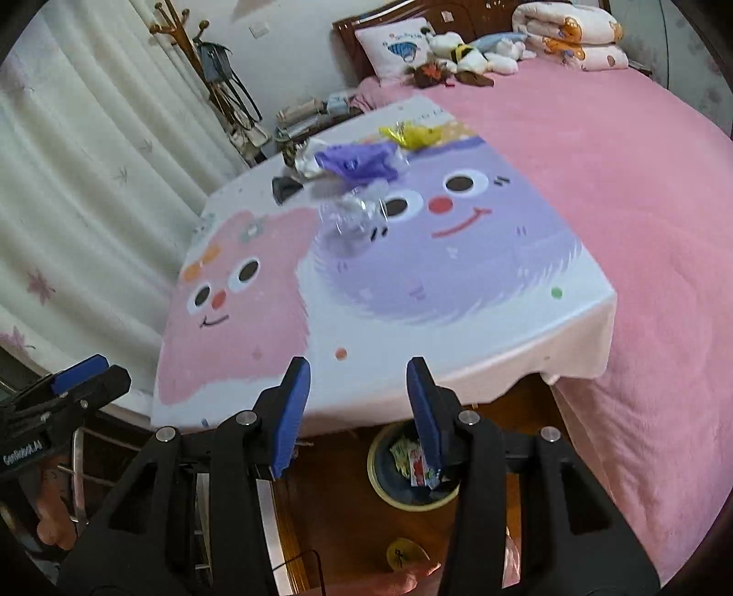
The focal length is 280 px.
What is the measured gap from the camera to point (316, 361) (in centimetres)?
32.9

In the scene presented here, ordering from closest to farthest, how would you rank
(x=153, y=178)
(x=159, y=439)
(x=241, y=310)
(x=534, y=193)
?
(x=159, y=439) < (x=534, y=193) < (x=241, y=310) < (x=153, y=178)

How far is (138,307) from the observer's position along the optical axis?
0.51 m

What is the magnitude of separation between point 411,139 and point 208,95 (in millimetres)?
1331

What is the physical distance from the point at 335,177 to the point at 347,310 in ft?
1.02

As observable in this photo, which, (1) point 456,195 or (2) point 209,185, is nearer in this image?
(1) point 456,195

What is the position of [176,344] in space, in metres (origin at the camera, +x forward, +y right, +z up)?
(0.452, -0.364, -0.103)

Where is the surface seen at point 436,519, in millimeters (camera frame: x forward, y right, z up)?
(640, 227, -705)

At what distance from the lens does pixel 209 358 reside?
40.0 cm

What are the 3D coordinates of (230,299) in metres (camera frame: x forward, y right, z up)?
(0.456, -0.234, -0.012)

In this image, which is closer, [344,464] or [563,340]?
[563,340]

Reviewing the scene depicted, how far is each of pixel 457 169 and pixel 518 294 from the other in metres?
0.25

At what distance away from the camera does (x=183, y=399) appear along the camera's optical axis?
14.66 inches

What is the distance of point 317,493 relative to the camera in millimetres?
807

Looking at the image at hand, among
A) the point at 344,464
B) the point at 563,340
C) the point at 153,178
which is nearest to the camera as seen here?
the point at 563,340

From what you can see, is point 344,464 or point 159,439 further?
point 344,464

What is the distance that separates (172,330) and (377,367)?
0.45 metres

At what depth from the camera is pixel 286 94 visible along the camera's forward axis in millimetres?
1449

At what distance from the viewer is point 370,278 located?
365 millimetres

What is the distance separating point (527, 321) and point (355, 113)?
1474mm

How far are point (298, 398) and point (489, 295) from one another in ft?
0.81

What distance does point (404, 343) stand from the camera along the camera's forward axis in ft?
0.98

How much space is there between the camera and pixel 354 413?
0.30 meters
